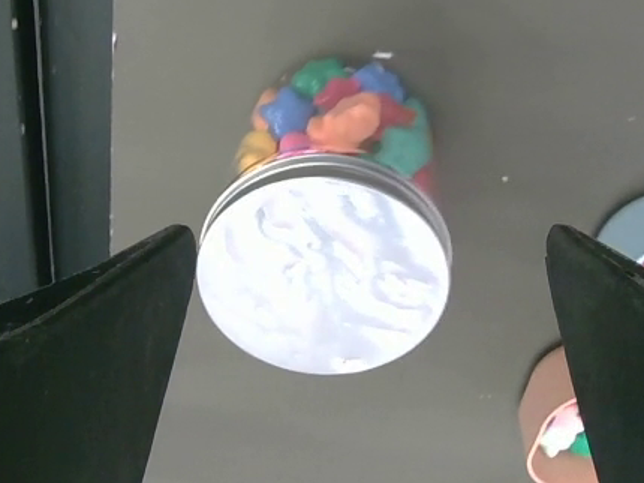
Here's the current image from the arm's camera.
Determine the left-right offset of the round lid located at [322, 273] from the fingertips. 16 millimeters to the left
How much farther forward along the gripper's axis is the round lid located at [322, 273] than the fingertips? 13 millimeters
